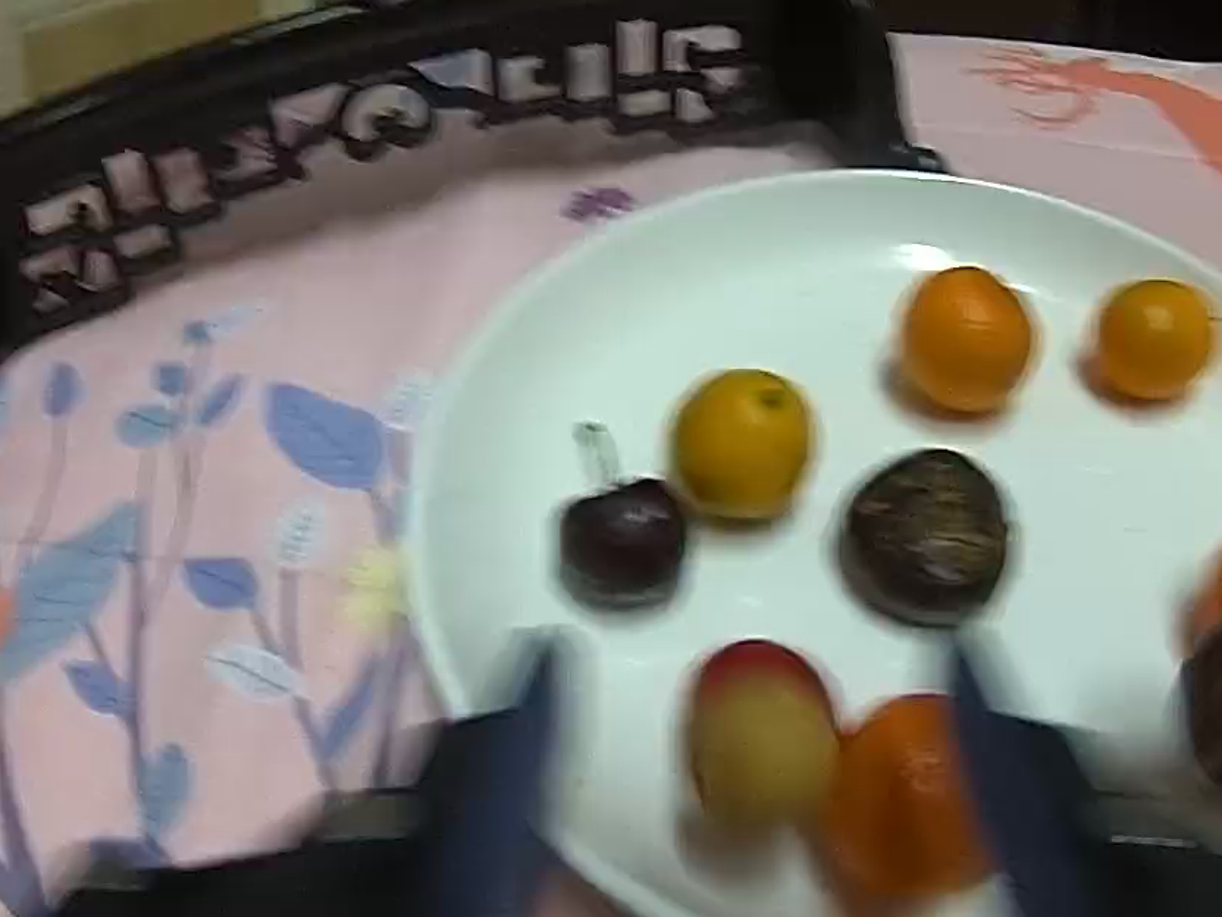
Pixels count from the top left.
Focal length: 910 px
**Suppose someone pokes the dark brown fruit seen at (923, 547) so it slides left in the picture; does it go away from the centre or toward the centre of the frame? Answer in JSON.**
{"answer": "toward the centre"}

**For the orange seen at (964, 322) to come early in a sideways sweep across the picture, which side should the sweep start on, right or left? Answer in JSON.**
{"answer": "right"}

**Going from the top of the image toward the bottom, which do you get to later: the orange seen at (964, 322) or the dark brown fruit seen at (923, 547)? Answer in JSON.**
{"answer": "the dark brown fruit"}

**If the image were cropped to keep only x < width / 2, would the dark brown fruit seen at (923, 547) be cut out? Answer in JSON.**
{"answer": "yes"}

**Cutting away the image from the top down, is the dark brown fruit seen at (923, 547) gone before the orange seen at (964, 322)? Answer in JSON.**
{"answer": "no"}

